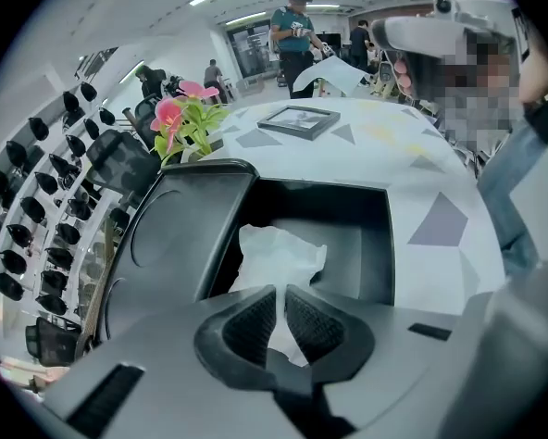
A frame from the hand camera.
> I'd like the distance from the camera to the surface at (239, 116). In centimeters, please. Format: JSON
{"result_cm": 38.1}
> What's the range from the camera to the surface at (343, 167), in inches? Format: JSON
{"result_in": 7.3}
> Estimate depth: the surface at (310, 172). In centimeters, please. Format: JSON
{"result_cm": 19.2}
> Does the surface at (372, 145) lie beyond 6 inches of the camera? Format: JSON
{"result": true}
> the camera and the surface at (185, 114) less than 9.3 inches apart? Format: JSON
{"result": true}
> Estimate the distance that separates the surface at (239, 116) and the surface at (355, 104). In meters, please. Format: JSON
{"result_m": 0.353}
